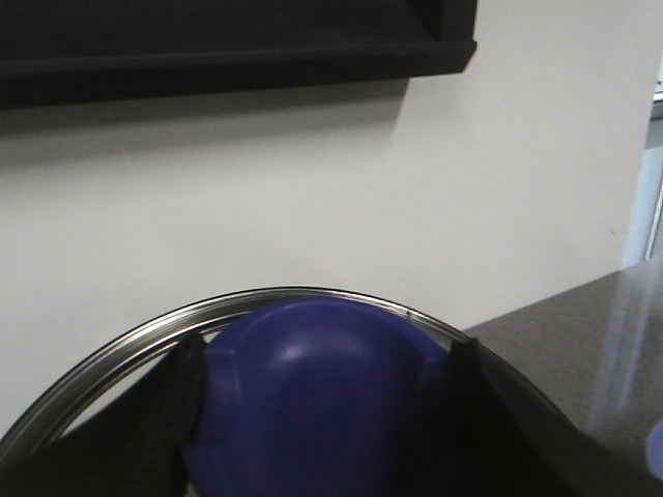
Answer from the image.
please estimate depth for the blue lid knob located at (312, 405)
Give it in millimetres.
~111 millimetres
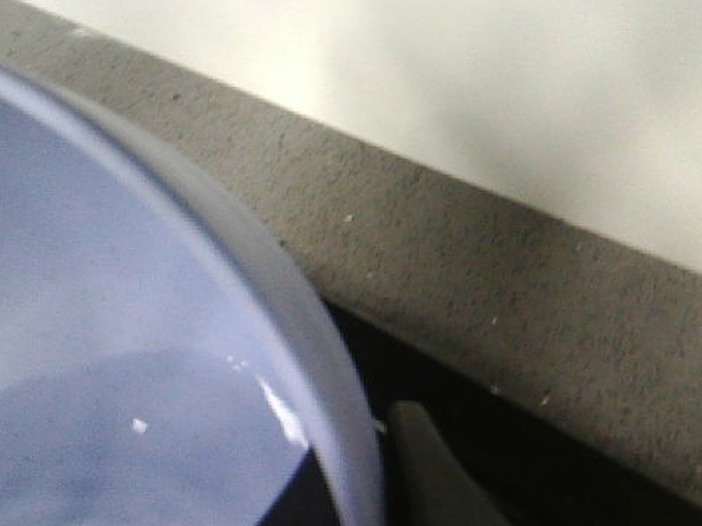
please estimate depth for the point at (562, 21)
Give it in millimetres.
~286 millimetres
